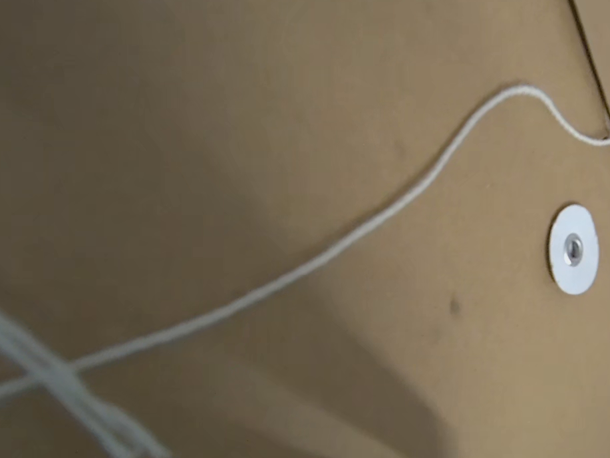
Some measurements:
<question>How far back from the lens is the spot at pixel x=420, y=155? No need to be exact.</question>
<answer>Close to 9 cm.</answer>
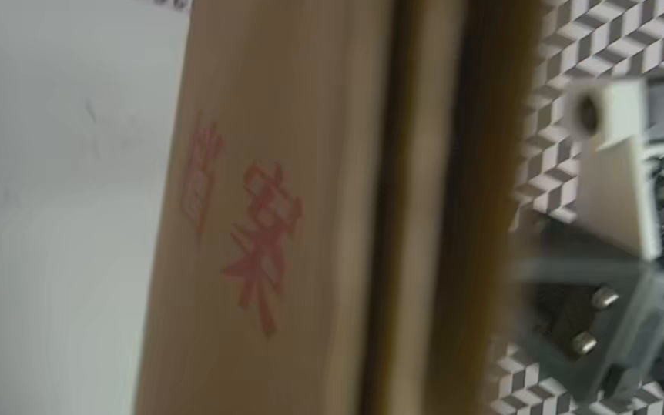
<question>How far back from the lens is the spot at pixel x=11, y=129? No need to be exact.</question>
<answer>Close to 40 cm.</answer>
